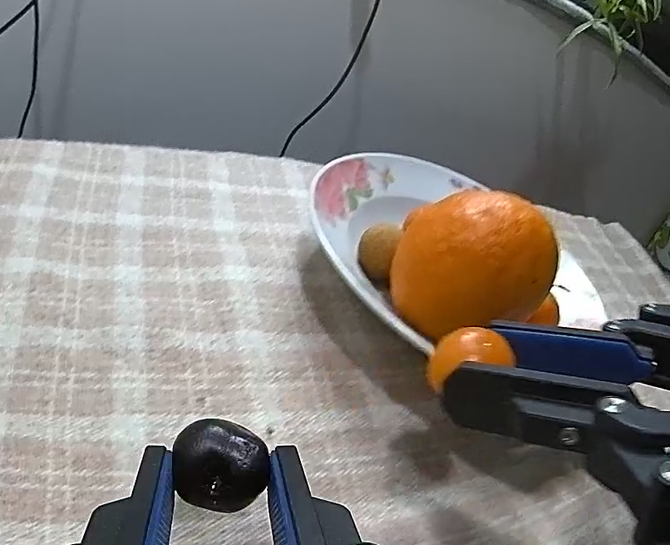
The Euclidean distance from the surface at (392, 451) to the surface at (2, 276) measures 17.3 centimeters.
Judging by eye, the surface at (324, 348) is 21.4 centimeters from the camera.
From where the picture was taken, the surface at (483, 276) is about 18.6 centimeters away.
The surface at (66, 283) is at a depth of 18.9 centimeters.
Seen from the camera, the surface at (74, 7) lies at a depth of 34.8 centimeters.
The distance between the lens and the surface at (2, 276) is 17.8 centimeters.
The distance separating the surface at (74, 7) and the surface at (483, 276) is roughly 38.3 centimeters.
